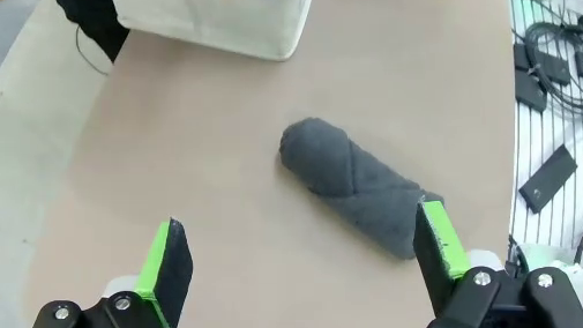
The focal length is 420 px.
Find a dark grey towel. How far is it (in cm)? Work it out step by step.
Pixel: (352, 181)
Opposite edges: (337, 212), (374, 157)
Apparent size = √((374 - 337)² + (212 - 157)²) = 66 px
Actual size ≈ 7.4 cm
Depth = focal length × actual size / apparent size = 420 × 7.4 / 66 = 47.1 cm
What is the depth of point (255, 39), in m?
0.55
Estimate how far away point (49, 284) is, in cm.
45.1
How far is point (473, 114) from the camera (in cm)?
54.7
